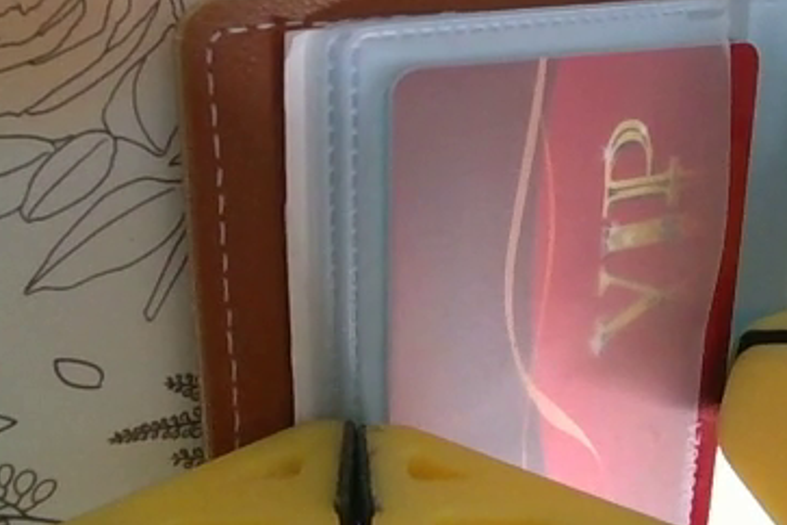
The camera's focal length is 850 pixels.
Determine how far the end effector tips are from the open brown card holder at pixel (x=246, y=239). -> I'd put it at 2.9 centimeters.
